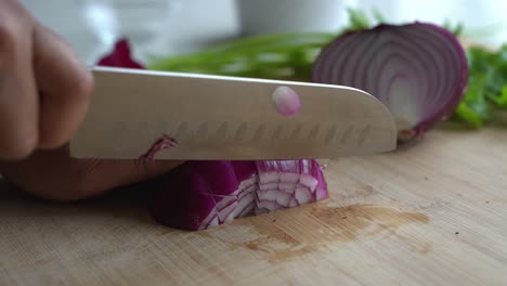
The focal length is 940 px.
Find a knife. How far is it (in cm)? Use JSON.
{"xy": [225, 119], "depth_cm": 46.9}
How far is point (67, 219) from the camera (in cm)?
49.3
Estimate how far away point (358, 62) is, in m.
0.607
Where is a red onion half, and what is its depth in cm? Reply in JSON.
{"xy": [400, 72], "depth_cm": 59.8}
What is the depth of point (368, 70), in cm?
60.1
